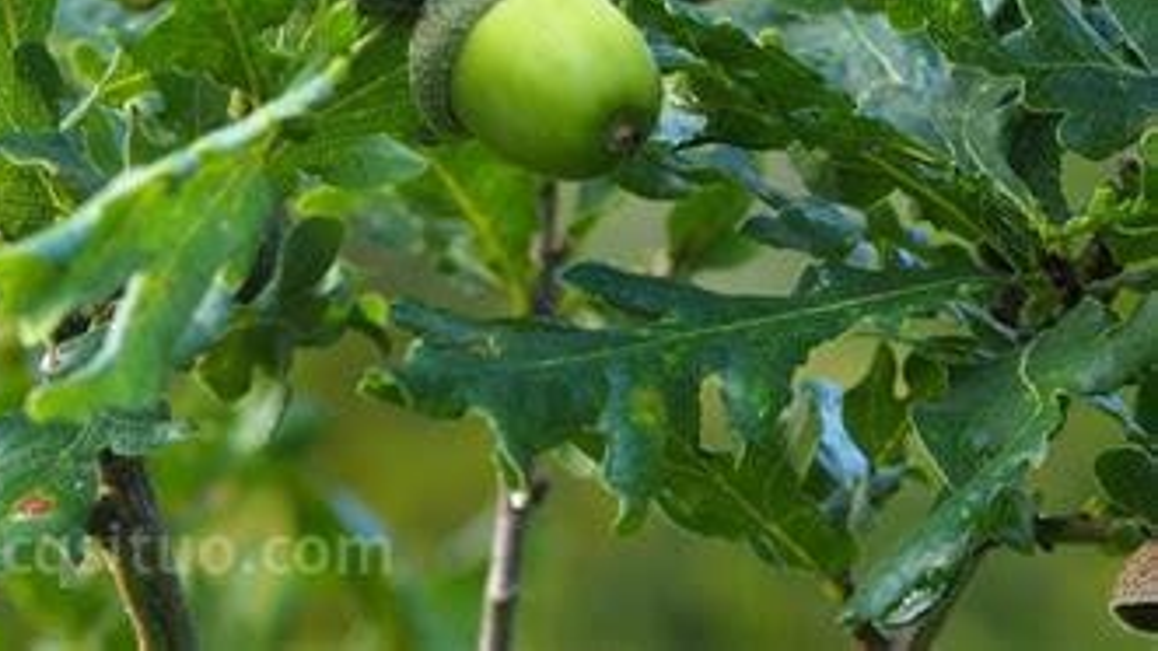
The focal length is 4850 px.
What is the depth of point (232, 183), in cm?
42.1
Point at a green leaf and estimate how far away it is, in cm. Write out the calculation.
Location: (645, 365)
Endpoints: (379, 386), (981, 281)
Apparent size = √((981 − 379)² + (386 − 281)²) = 611 px
Actual size ≈ 6.1 cm
Distance from the camera = focal length × actual size ÷ apparent size = 4850 × 6.1 ÷ 611 = 48.4 cm
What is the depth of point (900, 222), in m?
0.534
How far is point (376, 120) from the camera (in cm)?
46.1
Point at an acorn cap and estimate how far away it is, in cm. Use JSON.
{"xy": [467, 12], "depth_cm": 45.5}
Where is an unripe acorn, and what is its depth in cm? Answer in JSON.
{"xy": [533, 64], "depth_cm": 45.1}
